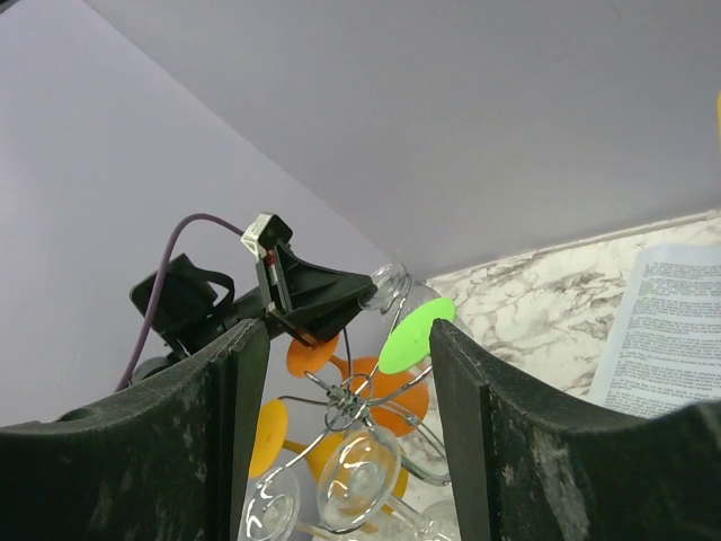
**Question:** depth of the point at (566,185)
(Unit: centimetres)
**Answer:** 68 centimetres

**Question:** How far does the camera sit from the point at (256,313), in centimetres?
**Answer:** 43 centimetres

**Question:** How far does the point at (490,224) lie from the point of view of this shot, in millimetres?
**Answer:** 830 millimetres

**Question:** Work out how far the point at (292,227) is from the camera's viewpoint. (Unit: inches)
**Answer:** 37 inches

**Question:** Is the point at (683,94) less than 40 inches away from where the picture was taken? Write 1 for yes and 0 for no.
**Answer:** 1

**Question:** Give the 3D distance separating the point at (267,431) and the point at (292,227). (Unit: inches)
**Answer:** 22 inches

